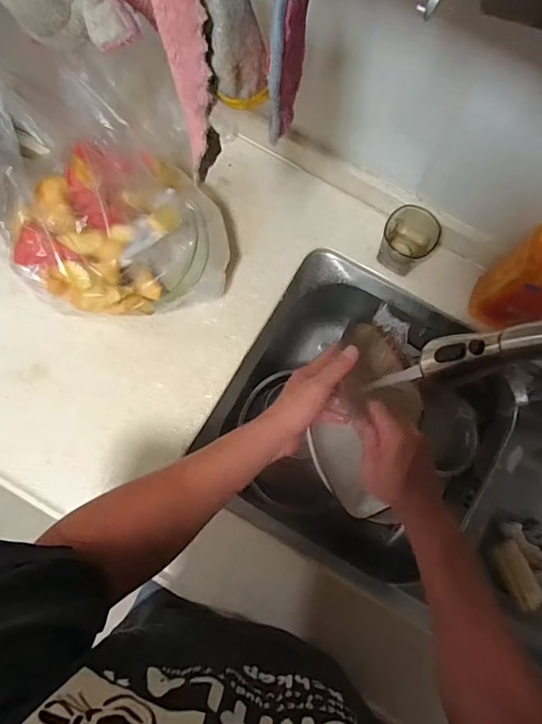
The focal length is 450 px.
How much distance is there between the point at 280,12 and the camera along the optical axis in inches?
11.35

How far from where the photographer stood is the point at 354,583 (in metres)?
0.626

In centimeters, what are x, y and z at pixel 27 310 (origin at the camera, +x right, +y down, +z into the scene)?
(-34.9, -7.3, 67.3)

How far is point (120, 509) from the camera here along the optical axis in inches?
15.63

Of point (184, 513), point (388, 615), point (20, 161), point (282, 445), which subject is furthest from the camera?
point (388, 615)

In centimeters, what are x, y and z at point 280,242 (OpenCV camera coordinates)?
(1.5, -17.8, 67.4)

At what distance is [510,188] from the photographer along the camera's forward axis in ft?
1.865

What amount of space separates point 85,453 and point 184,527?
0.280 metres

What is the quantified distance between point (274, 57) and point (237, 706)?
452 millimetres

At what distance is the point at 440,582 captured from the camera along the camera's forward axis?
42.3 centimetres

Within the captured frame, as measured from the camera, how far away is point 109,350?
25.72 inches

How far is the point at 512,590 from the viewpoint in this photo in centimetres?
71.9

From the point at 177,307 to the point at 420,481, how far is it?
387mm

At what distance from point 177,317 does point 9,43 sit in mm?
346

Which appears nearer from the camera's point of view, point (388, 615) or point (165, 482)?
point (165, 482)

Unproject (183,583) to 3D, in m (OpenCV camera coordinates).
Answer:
(-0.113, 0.289, 0.593)

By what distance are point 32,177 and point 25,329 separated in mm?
220

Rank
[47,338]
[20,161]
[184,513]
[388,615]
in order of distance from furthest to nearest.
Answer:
[47,338] → [388,615] → [20,161] → [184,513]

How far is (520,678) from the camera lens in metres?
0.362

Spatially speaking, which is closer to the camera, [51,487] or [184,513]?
[184,513]

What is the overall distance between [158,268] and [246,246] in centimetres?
15.3

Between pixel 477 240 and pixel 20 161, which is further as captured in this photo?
pixel 477 240

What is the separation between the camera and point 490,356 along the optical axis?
0.340m
